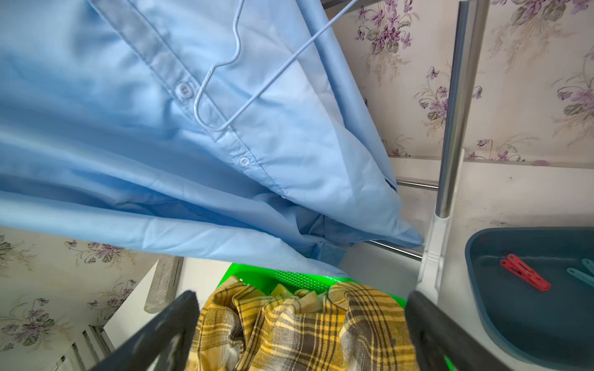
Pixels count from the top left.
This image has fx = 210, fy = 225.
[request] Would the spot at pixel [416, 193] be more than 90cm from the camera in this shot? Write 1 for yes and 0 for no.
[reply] 0
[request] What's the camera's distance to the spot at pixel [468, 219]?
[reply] 41.5cm
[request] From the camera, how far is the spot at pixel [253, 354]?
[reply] 31.8cm
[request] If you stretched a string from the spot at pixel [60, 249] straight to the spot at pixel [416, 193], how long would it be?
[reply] 91.5cm
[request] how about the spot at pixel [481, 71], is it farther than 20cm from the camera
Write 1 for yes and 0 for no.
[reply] 1
